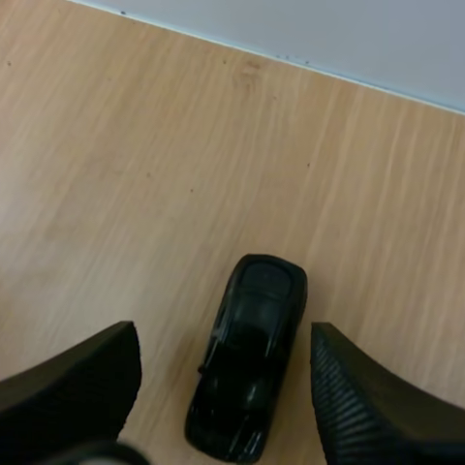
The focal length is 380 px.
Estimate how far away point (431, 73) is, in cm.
14.5
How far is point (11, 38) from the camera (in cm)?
18.3
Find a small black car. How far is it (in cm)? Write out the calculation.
Position in the image: (247, 372)
Endpoints: (208, 347), (285, 369)
Apparent span = sqrt((285 - 208)**2 + (369 - 347)**2) = 80 px
Physical span ~ 2.6 cm
Distance = focal length * physical span / apparent span = 380 * 2.6 / 80 = 12.3 cm
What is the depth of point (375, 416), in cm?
6.7
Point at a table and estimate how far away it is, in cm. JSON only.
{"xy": [91, 156], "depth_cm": 16.3}
